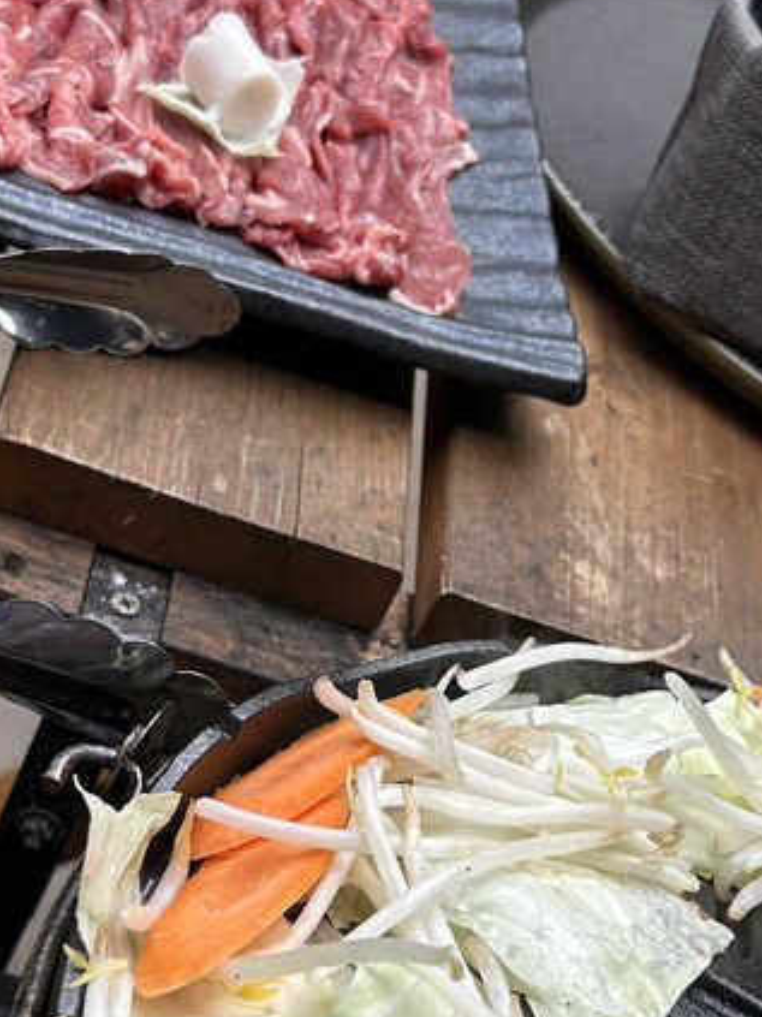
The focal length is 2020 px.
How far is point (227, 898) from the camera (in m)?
0.394
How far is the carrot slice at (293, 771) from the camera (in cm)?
42.3
